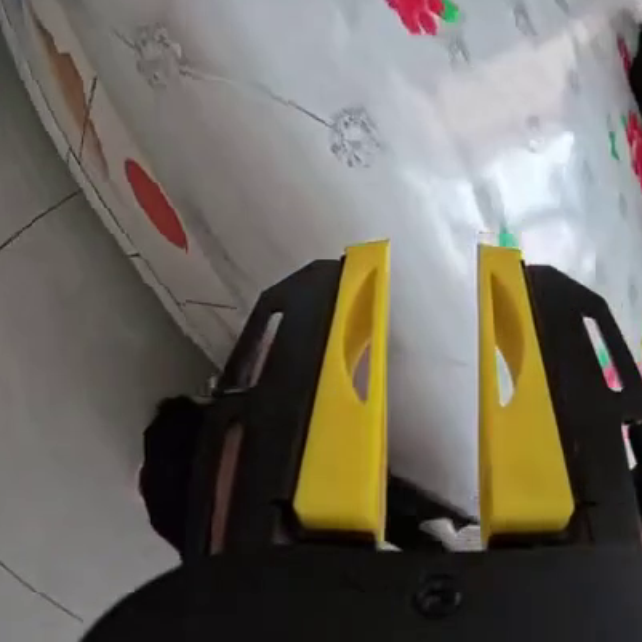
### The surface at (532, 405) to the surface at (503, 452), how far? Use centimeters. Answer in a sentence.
The distance separating the surface at (532, 405) and the surface at (503, 452) is roughly 1.1 cm.

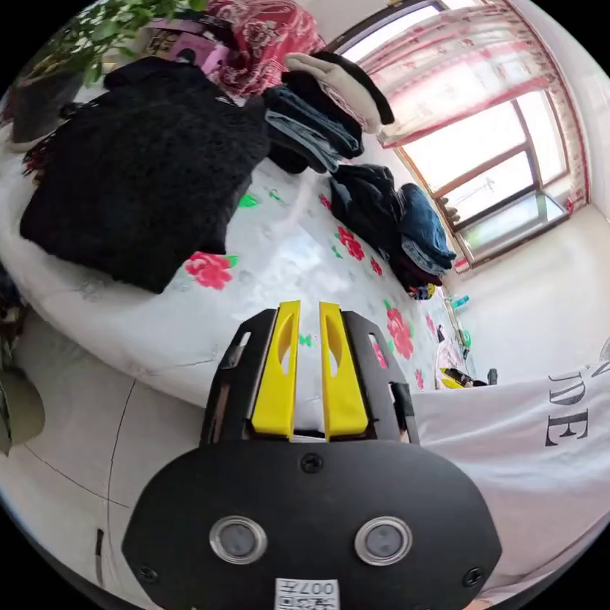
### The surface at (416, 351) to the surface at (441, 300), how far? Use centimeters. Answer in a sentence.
The distance separating the surface at (416, 351) and the surface at (441, 300) is roughly 122.6 cm.

